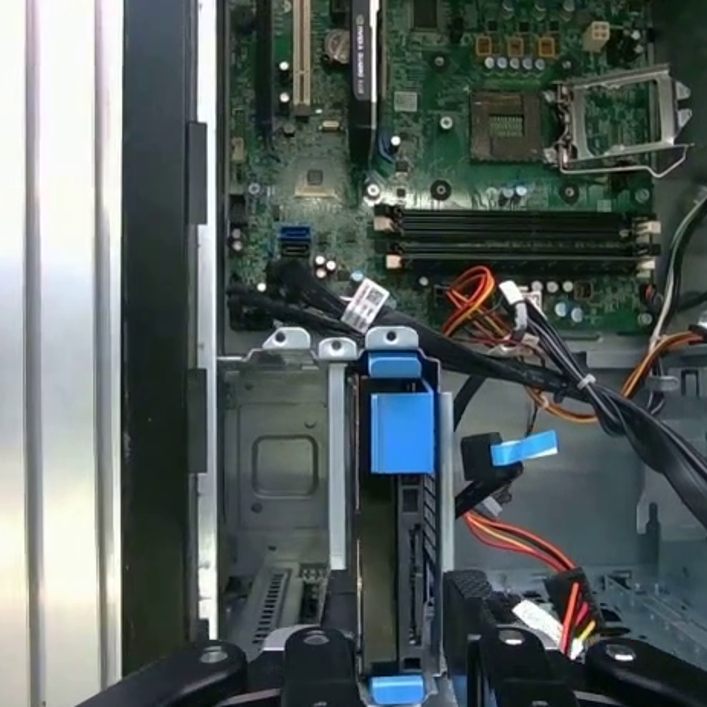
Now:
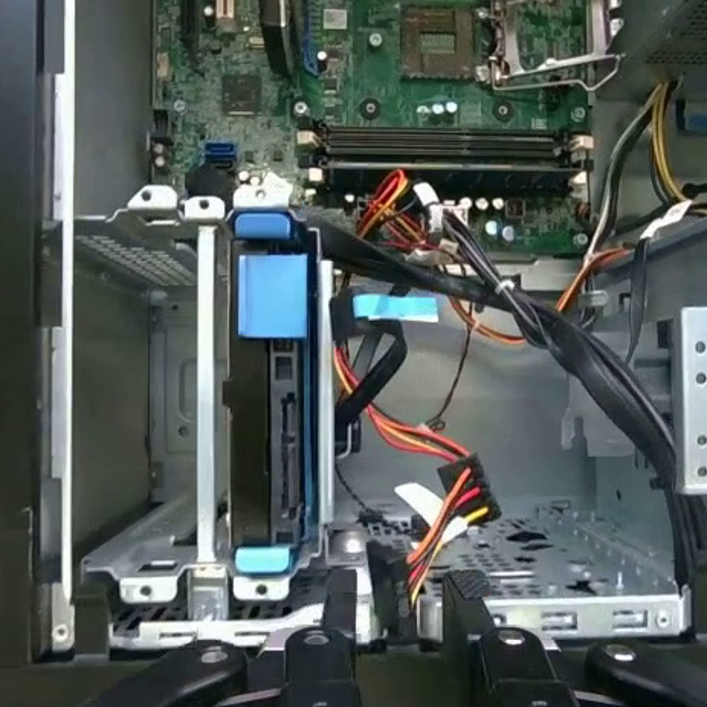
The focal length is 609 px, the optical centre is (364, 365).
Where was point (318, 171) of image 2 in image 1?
[396, 259]
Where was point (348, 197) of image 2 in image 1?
[423, 281]
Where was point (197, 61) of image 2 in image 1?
[272, 145]
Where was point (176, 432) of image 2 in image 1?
[249, 508]
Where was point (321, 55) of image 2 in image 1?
[395, 140]
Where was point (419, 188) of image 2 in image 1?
[504, 286]
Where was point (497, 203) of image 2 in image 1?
[566, 286]
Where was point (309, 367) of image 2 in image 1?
[433, 498]
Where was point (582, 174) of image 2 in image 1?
[651, 261]
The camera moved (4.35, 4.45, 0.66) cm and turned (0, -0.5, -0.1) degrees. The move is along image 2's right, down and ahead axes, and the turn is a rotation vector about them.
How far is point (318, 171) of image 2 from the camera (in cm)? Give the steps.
In image 1: (396, 259)
Lens distortion: small
Without the rotation = (396, 259) rotated by (0, 0.5, 0.1) degrees = (402, 259)
Disparity in y = 259 − 171 = 88 px
Pixels from centre = 259 − 365 = -106 px
Depth = (focal length × move down − pixels from centre × move ahead) / disparity = (609 × 4.45 − (-106) × 0.66) / 88 = (2710.05 − (-69.96)) / 88 = 2780.01 / 88 = 31.6 cm
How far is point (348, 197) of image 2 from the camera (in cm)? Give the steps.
In image 1: (423, 281)
Lens distortion: small
Without the rotation = (423, 281) rotated by (0, 0.5, 0.1) degrees = (429, 281)
Disparity in y = 281 − 197 = 84 px
Pixels from centre = 281 − 365 = -84 px
Depth = (focal length × move down − pixels from centre × move ahead) / disparity = (609 × 4.45 − (-84) × 0.66) / 84 = (2710.05 − (-55.44)) / 84 = 2765.49 / 84 = 32.9 cm
